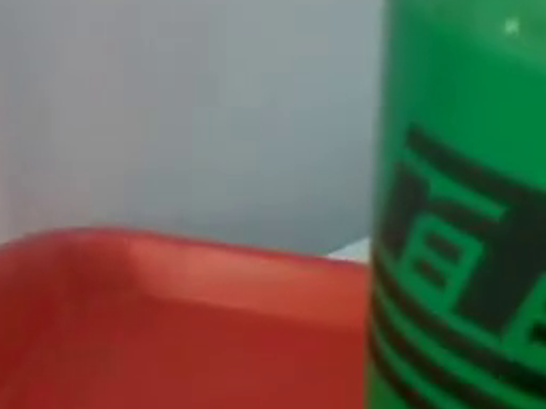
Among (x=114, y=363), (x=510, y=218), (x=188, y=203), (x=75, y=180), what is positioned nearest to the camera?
(x=510, y=218)

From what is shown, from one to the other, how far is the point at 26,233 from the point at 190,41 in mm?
67

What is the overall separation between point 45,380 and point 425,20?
0.219m

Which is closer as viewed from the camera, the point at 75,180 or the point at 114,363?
the point at 114,363

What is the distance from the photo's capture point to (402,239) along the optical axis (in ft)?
0.398

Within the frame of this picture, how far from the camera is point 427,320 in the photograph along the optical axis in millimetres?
120

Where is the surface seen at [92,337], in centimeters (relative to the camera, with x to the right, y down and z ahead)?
(-4.5, 3.4, 32.8)

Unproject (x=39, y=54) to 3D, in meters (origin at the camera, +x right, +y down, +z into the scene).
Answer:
(-0.057, -0.036, 0.326)

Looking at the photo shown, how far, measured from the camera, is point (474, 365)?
0.116m

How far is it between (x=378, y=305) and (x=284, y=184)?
0.868 feet

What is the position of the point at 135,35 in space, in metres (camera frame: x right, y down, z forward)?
(-0.035, -0.043, 0.341)

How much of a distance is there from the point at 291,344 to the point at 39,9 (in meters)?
0.102

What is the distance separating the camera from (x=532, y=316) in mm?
109

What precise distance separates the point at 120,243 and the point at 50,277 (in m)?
0.024

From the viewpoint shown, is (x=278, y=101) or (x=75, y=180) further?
(x=278, y=101)

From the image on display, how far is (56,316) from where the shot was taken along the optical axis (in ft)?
1.072

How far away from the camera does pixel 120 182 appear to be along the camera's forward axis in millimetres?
357

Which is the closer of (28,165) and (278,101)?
(28,165)

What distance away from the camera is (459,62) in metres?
0.107

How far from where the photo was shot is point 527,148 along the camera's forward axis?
0.103m

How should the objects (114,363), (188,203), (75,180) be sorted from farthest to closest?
(188,203)
(75,180)
(114,363)

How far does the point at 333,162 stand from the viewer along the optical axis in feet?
1.324
